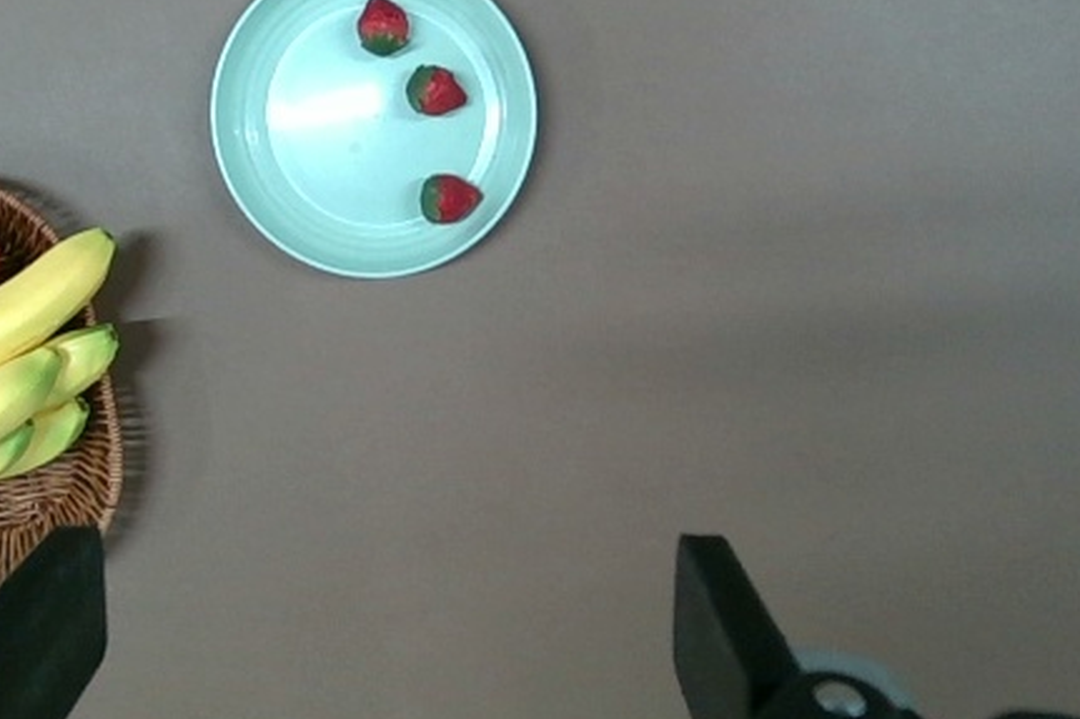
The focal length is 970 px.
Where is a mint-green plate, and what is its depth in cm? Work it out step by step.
Pixel: (327, 154)
Edge pixels: (211, 113), (534, 113)
Apparent size = 534 - 211 = 323 px
True size ~ 19.7 cm
Depth = focal length * true size / apparent size = 970 * 19.7 / 323 = 59.2 cm
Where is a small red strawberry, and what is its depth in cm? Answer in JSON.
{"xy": [382, 23], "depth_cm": 58.2}
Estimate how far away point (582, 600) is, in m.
0.634
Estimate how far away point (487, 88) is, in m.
0.602
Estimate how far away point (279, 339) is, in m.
0.627
